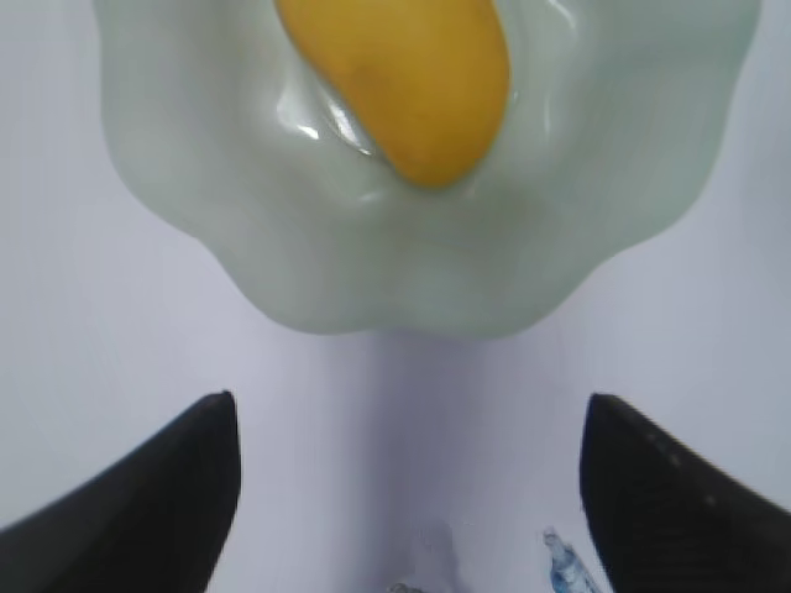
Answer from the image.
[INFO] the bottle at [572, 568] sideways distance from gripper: Right: 7.4 centimeters
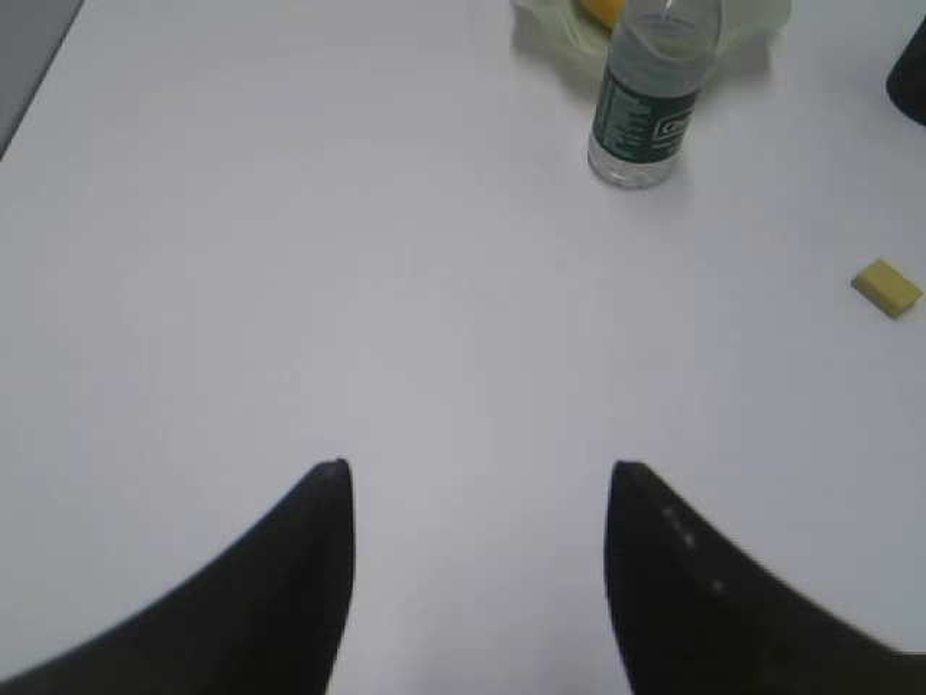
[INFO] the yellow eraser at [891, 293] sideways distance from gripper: Right: 24.6 centimeters
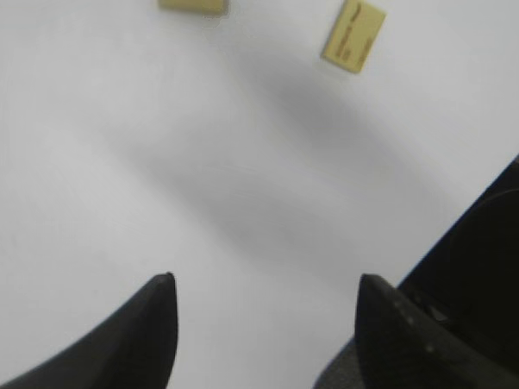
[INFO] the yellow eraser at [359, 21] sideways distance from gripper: Right: 4.8 centimeters
